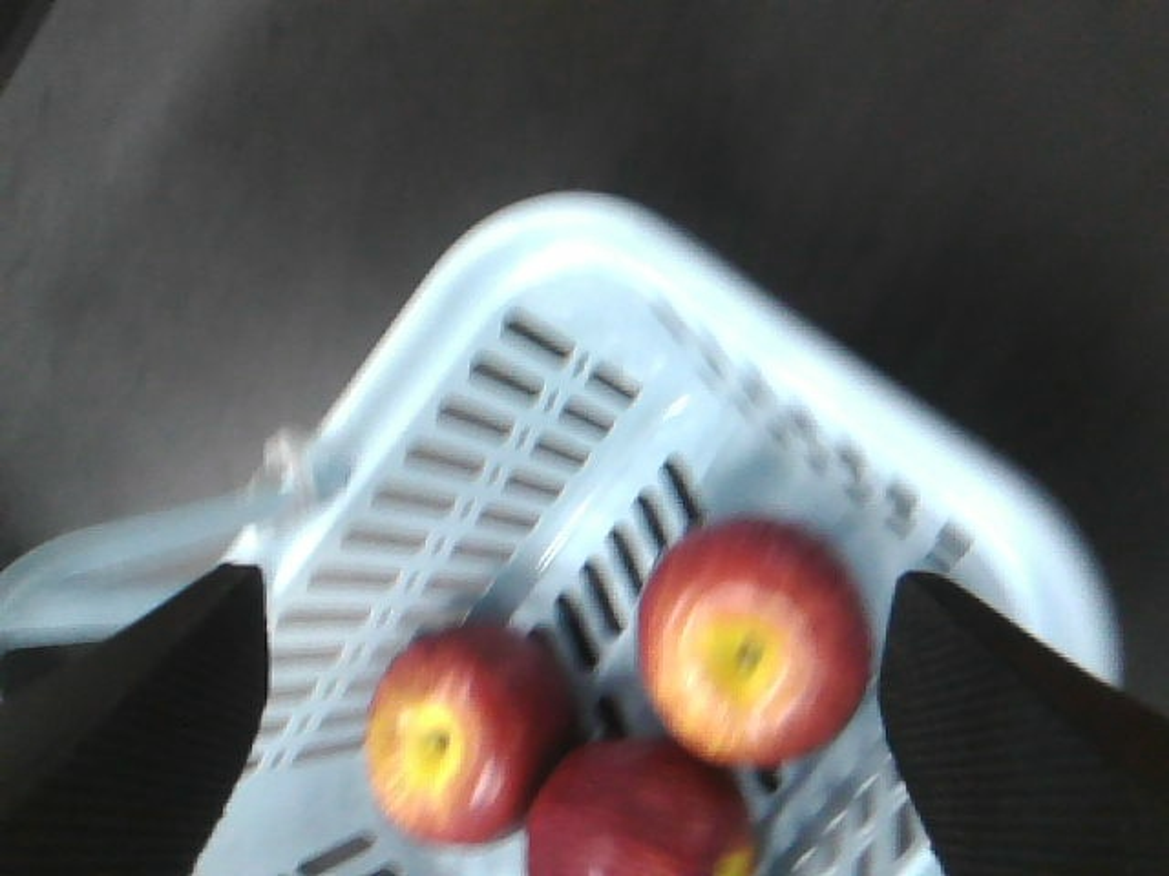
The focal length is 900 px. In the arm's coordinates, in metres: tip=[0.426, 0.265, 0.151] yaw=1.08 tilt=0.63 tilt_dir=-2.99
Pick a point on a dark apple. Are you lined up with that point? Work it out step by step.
Dark apple: at (753, 628)
Where the gripper would land, going straight down: (812, 571)
Offset right in the image ≈ -0.017 m
Offset up in the image ≈ -0.018 m
Image right, in the arm's axes = (cos(yaw), sin(yaw)) = (cos(1.08), sin(1.08)) = (0.471, 0.882)
Image up, in the arm's axes = (-sin(yaw), cos(yaw)) = (-0.882, 0.471)
Move = offset right × image right + offset up × image up = -0.017 × (0.471, 0.882) + (-0.018) × (-0.882, 0.471) = (0.008, -0.023) m
Goal = tip + move = (0.426, 0.265) + (0.008, -0.023) = (0.434, 0.242) m
Length of the move = √(0.008² + (-0.023)²) = 0.024 m
Lined up (within 0.02 m)? 0.024 ≥ 0.02, so no
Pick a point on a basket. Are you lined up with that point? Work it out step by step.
Basket: at (581, 393)
Where the gripper would land, going straight down: (812, 571)
Offset right in the image ≈ -0.073 m
Offset up in the image ≈ 0.058 m
Image right, in the arm's axes = (cos(yaw), sin(yaw)) = (cos(1.08), sin(1.08)) = (0.471, 0.882)
Image up, in the arm's axes = (-sin(yaw), cos(yaw)) = (-0.882, 0.471)
Move = offset right × image right + offset up × image up = -0.073 × (0.471, 0.882) + 0.058 × (-0.882, 0.471) = (-0.086, -0.037) m
Goal = tip + move = (0.426, 0.265) + (-0.086, -0.037) = (0.340, 0.228) m
Length of the move = √((-0.086)² + (-0.037)²) = 0.094 m
Lined up (within 0.02 m)? 0.094 ≥ 0.02, so no
